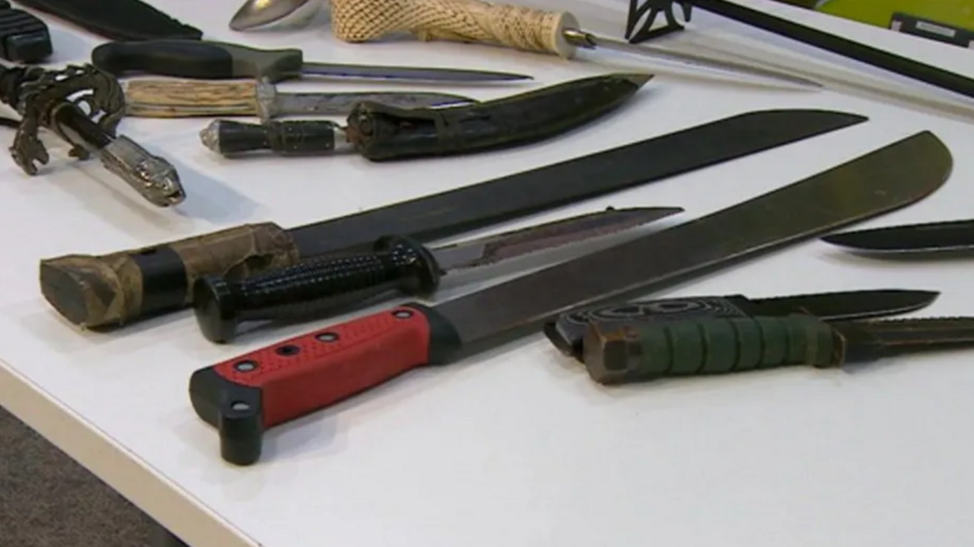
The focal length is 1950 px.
The machete with red handle at (546, 295) has a depth from the camera of 1167 millimeters.
When the bone handle knife at (257, 99) and the knife with black plastic handle at (388, 269) are compared by distance to the camera, the closer is the knife with black plastic handle.
Point (577, 348) is at a depth of 1112 millimeters.
A string stretched from the machete with red handle at (546, 295) to the knife with black plastic handle at (388, 269) would measure 96 millimeters.
Between point (187, 470) and the worn leather scabbard at (486, 121), the one more in the foreground is point (187, 470).
The distance from the camera to point (929, 469) is 1066 millimeters.
The distance from the camera to point (696, 284) is 1227 millimeters.
